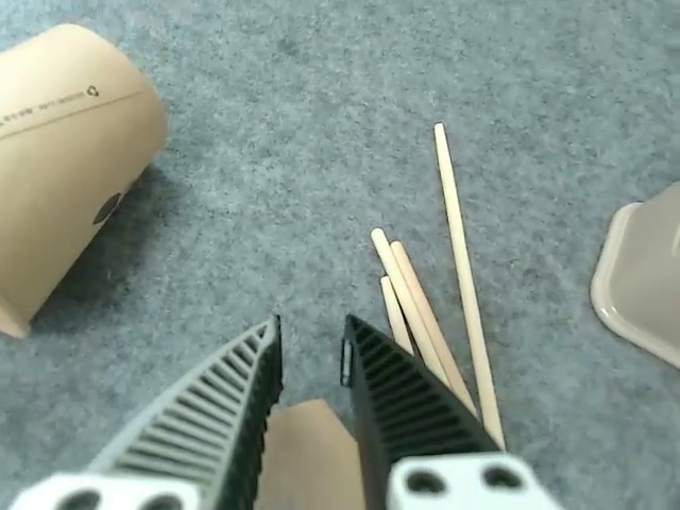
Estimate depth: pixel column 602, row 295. approximately 8.6 in
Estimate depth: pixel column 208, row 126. approximately 8.9 in
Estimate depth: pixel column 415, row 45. approximately 10.3 in
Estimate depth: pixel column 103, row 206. approximately 7.0 in
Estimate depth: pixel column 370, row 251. approximately 8.4 in
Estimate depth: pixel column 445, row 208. approximately 8.9 in
